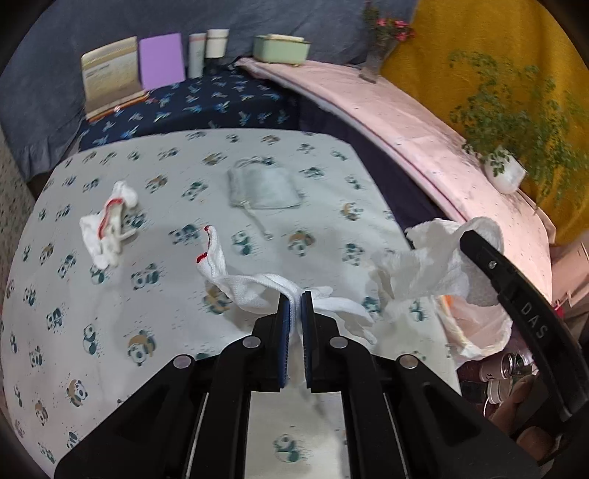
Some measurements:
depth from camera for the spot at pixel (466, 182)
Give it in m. 0.456 m
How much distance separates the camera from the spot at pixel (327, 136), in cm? 45.1 cm
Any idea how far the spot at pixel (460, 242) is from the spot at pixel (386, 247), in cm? 16.4 cm
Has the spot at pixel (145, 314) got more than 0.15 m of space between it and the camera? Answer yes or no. yes
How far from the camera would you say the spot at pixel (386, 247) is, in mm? 300 mm
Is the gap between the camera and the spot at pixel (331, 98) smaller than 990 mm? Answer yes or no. yes
